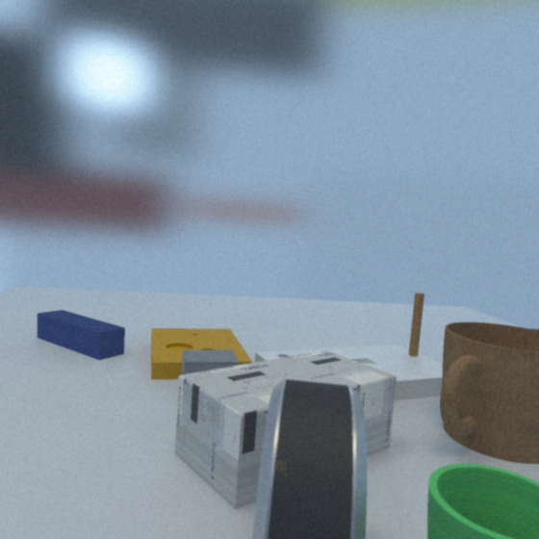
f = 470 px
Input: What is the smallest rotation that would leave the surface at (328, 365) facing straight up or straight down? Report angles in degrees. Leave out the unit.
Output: 0
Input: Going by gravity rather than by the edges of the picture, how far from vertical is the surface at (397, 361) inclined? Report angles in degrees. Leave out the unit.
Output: 90
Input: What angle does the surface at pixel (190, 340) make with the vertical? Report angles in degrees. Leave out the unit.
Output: 88
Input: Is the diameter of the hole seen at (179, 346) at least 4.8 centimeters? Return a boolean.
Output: False
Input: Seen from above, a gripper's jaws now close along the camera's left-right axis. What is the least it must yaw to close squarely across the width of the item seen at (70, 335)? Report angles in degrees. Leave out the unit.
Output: 56
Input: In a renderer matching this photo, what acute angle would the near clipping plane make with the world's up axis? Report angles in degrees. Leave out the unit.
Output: 6
